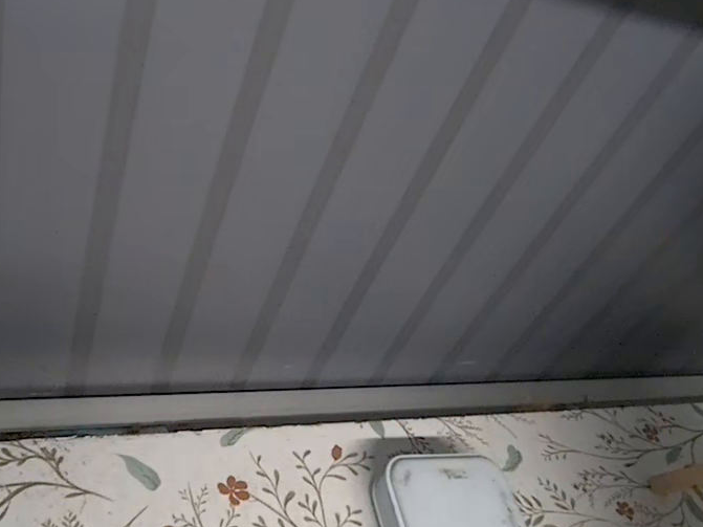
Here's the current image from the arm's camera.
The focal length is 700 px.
* **closest between pixel column 477, row 420 and pixel column 656, row 361:** Pixel column 477, row 420.
* **pixel column 671, row 310 distance to camera:** 61.1cm.
* **closer to viewer pixel column 686, row 45 vs pixel column 650, row 398:** Pixel column 686, row 45.
* **viewer distance to pixel column 388, row 486:** 42.4cm.
* **sensor-to-pixel column 302, row 205 distance:** 38.9cm.
* **3D dist pixel column 686, row 45 to pixel column 656, row 361:** 34.4cm.
* **measured distance pixel column 302, row 205 to pixel column 477, row 420:** 23.3cm.
